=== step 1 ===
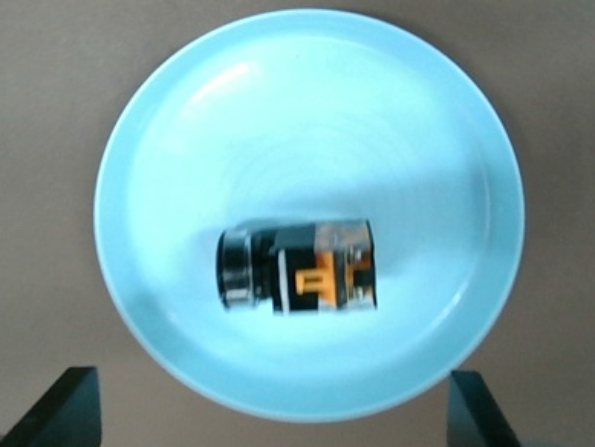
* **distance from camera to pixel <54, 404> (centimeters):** 13.3
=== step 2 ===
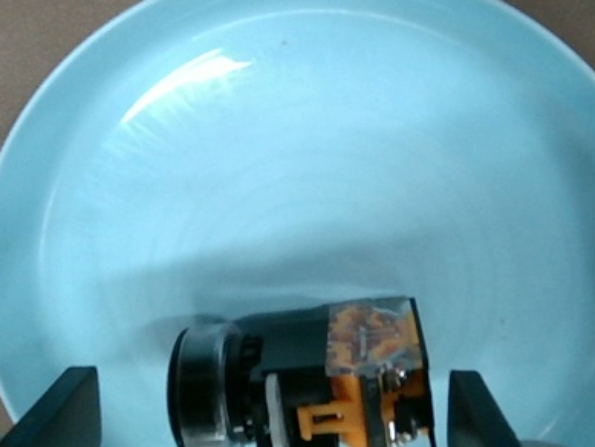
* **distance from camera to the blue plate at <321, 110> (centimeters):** 15.5
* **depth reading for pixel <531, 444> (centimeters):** 16.1
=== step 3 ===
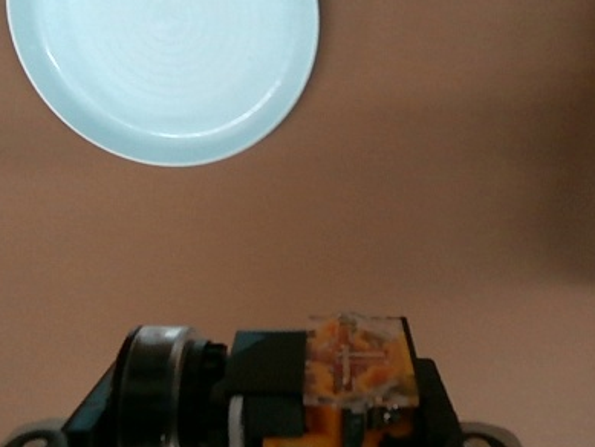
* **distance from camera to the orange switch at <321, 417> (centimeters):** 12.2
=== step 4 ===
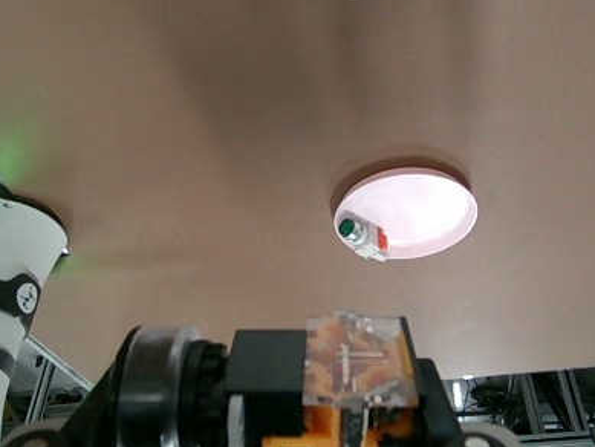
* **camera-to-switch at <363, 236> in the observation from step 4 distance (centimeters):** 79.2
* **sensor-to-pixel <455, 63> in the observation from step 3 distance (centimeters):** 38.1
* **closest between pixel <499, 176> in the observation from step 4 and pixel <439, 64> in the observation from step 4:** pixel <439, 64> in the observation from step 4
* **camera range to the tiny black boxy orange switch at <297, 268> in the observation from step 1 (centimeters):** 24.3
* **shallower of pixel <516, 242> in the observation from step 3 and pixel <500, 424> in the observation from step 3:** pixel <516, 242> in the observation from step 3
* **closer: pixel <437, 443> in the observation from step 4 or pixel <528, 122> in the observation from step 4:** pixel <437, 443> in the observation from step 4
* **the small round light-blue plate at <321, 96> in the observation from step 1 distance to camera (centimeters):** 25.3
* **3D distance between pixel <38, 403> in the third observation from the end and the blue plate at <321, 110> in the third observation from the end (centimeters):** 9.6
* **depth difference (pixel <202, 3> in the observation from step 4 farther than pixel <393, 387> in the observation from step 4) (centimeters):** 40.4
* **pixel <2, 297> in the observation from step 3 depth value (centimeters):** 46.3
